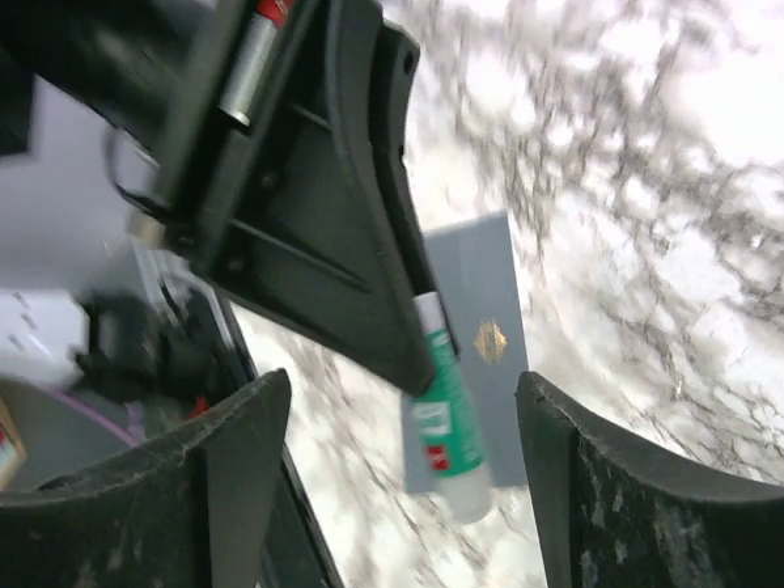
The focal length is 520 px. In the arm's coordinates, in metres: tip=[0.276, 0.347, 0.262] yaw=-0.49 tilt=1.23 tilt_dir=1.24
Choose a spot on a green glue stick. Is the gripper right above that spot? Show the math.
Green glue stick: at (443, 417)
Going straight down, the gripper lands at: (422, 391)
Offset right in the picture ≈ 0.002 m
Offset up in the picture ≈ -0.007 m
Picture right, in the arm's axes = (cos(yaw), sin(yaw)) = (cos(-0.49), sin(-0.49)) = (0.882, -0.471)
Picture up, in the arm's axes = (-sin(yaw), cos(yaw)) = (0.471, 0.882)
Move = offset right · picture right + offset up · picture up = 0.002 · (0.882, -0.471) + (-0.007) · (0.471, 0.882) = (-0.002, -0.007) m
New position = tip + move = (0.276, 0.347) + (-0.002, -0.007) = (0.274, 0.340) m
Distance to move = √((-0.002)² + (-0.007)²) = 0.007 m
Lined up (within 0.02 m)? 0.007 < 0.02, so yes
